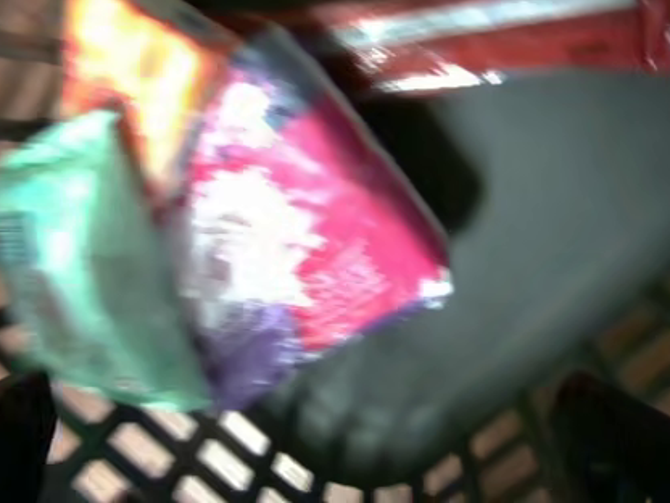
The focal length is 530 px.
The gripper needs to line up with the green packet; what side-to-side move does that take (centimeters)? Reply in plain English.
Probably 7 cm left.
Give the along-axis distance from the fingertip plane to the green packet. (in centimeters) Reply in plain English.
Approximately 8 cm.
